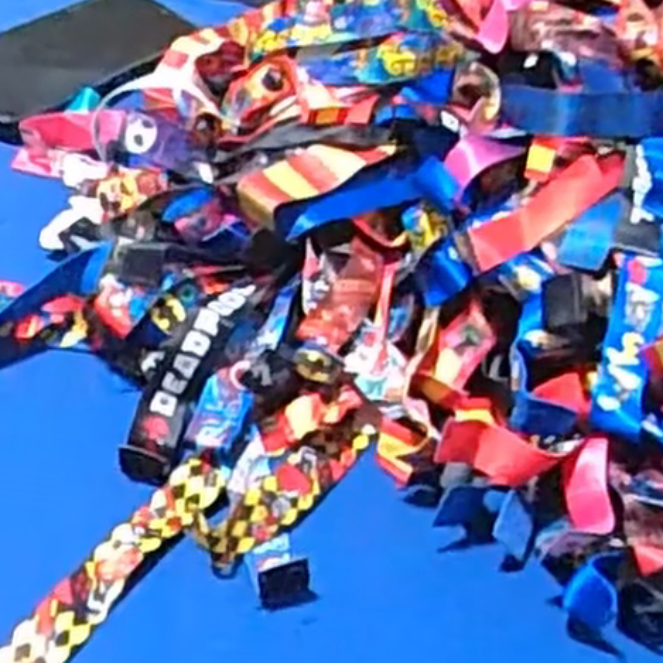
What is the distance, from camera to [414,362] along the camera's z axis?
18.42 inches

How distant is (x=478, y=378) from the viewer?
0.479m

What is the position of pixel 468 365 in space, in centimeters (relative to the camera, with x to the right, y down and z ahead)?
(5.9, 1.5, 48.1)

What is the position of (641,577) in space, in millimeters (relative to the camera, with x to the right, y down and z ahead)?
(112, 89, 410)

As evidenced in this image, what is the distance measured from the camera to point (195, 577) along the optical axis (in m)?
0.405

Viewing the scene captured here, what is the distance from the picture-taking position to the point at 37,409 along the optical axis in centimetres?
45.6

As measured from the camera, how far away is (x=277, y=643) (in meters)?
0.394

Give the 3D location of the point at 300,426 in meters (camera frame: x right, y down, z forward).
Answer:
(-0.014, 0.040, 0.464)

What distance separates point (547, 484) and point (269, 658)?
13.1 centimetres

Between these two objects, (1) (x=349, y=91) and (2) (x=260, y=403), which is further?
(1) (x=349, y=91)

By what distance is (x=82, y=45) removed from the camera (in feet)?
2.119

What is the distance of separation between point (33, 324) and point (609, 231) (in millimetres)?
258

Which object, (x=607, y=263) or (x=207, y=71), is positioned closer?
(x=607, y=263)

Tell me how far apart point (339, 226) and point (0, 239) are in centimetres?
18.9

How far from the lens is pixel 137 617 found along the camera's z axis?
39.0 cm

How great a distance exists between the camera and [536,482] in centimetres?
44.0

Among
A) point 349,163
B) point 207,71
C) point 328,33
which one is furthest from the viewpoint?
point 207,71

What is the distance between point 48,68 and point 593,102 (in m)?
0.309

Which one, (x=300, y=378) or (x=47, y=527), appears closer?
(x=47, y=527)

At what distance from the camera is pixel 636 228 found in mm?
478

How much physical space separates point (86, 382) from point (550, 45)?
269mm

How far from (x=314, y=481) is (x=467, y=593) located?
73 millimetres

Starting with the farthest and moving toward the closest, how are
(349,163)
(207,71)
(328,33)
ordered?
(207,71)
(328,33)
(349,163)
